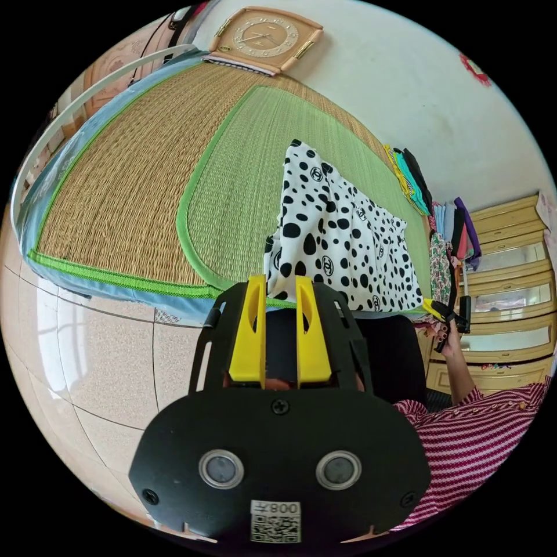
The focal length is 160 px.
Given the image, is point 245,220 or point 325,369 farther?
point 245,220

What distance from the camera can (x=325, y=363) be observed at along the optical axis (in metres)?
0.066

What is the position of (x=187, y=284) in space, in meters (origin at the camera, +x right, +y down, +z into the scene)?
(-0.142, 0.001, 0.220)

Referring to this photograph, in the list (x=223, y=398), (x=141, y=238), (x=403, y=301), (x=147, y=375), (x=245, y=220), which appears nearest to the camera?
(x=223, y=398)

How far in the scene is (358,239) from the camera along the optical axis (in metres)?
0.394

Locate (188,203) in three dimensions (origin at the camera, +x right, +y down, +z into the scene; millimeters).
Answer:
(-158, -134, 230)

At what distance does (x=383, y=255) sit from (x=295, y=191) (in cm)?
35.8

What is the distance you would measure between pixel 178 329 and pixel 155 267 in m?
0.701

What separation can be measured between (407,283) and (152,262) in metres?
0.754

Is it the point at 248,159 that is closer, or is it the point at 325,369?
the point at 325,369

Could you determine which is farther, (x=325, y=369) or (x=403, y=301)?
(x=403, y=301)

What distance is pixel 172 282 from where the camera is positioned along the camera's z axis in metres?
0.209

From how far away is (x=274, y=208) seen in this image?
0.308 metres

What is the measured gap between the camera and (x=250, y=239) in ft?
0.900

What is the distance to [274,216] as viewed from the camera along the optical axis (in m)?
0.304

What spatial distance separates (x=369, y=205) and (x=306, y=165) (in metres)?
0.280

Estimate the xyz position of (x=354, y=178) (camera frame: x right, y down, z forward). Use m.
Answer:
(0.262, -0.375, 0.477)

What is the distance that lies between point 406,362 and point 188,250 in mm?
636

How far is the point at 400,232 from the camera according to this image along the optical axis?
58.1cm

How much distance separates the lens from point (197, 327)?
2.614ft

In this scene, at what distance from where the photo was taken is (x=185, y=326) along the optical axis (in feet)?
2.498

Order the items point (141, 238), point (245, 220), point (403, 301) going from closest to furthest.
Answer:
1. point (141, 238)
2. point (245, 220)
3. point (403, 301)

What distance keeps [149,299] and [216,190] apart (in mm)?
225
